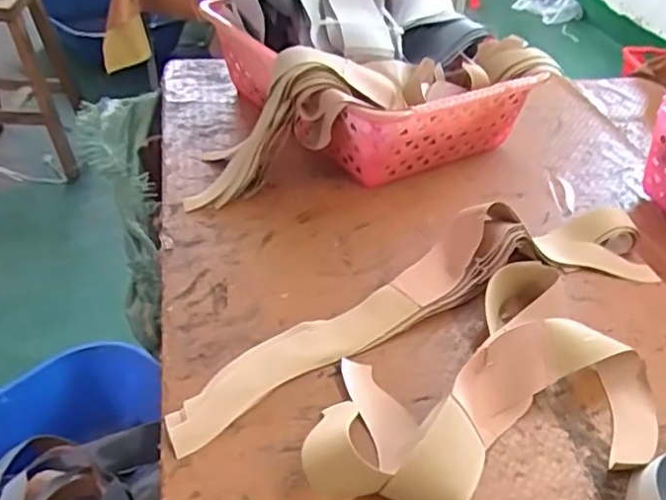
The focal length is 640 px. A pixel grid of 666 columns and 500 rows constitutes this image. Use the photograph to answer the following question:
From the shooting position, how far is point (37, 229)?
180.8 centimetres

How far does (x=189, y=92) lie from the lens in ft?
3.253

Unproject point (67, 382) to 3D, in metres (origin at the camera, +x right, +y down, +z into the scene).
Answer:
(-0.482, 0.248, 1.238)

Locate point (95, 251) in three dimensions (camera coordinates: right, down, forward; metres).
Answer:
(-0.584, 0.009, 1.702)

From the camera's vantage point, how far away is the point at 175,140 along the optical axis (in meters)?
0.883

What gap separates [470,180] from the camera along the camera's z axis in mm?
834

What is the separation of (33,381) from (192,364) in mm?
808

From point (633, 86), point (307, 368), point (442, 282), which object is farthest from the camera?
point (633, 86)

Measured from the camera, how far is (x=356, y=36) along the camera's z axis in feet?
2.939

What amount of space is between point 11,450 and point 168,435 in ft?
2.647

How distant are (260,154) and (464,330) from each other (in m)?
0.338

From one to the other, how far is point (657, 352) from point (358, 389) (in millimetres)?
303

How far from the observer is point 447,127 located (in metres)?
0.797

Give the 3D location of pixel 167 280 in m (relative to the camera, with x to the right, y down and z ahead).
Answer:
(-0.160, 0.031, 0.658)

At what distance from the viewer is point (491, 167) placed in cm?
86.8

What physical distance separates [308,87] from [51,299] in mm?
1040

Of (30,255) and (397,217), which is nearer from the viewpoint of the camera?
(397,217)

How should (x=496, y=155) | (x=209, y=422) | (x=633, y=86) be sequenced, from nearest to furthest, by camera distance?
(x=209, y=422) → (x=496, y=155) → (x=633, y=86)

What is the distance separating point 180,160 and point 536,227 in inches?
17.62

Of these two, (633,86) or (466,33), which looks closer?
(466,33)

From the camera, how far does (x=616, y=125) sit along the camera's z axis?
3.286 ft

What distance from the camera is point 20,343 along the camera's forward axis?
144.4 centimetres

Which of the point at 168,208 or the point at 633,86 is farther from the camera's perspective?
the point at 633,86
